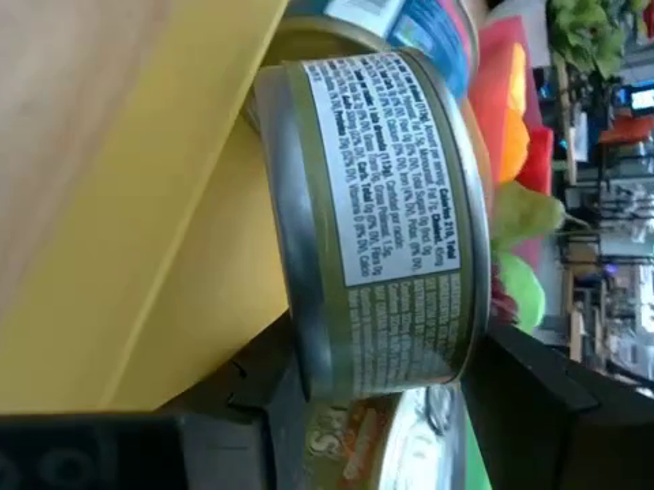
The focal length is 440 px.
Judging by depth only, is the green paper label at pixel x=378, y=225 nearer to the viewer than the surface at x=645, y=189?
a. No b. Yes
b. Yes

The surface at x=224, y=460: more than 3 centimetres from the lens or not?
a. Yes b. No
a. Yes

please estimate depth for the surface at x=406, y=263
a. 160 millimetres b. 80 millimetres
b. 80 millimetres

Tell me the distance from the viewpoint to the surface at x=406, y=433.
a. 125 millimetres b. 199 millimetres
a. 125 millimetres

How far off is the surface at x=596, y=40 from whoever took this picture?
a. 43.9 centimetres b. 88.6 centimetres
a. 43.9 centimetres

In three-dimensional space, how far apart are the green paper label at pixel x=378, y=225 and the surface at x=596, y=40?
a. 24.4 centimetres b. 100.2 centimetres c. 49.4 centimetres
c. 49.4 centimetres

